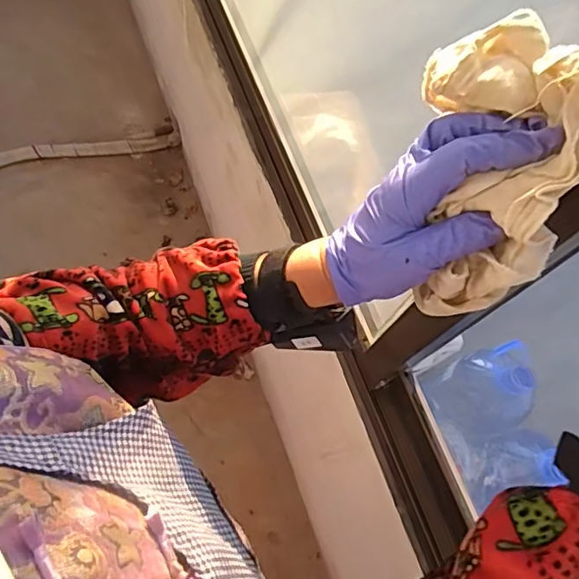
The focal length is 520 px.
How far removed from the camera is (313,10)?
0.624 meters

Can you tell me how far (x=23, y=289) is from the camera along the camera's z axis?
1.221ft

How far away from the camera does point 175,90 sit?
189.0 cm

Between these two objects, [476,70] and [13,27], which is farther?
[13,27]

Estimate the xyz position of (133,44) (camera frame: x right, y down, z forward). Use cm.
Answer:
(-64.5, -101.1, 212.5)

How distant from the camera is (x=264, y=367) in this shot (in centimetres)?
146.3

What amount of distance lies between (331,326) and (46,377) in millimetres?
213

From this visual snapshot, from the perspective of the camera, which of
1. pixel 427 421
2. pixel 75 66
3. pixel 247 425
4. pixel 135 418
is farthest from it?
pixel 75 66

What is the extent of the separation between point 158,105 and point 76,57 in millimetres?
361

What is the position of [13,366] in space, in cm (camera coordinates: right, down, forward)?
(-16.0, 4.5, 29.2)

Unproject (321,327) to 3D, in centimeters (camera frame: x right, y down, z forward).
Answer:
(2.5, 3.1, 42.0)

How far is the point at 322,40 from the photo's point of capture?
2.072 feet

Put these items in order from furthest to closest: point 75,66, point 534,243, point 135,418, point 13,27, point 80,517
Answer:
point 75,66, point 13,27, point 135,418, point 534,243, point 80,517

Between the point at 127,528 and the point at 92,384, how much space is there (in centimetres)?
10.8

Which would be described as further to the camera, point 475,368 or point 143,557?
point 475,368

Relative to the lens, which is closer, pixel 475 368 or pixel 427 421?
pixel 427 421

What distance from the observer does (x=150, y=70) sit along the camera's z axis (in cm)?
215.3

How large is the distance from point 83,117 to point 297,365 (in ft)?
4.663

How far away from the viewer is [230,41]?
0.945m

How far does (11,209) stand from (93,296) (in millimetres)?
1470

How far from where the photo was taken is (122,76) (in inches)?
83.94

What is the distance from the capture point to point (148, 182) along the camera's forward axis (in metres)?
1.713

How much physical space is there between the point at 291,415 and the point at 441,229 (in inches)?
45.82
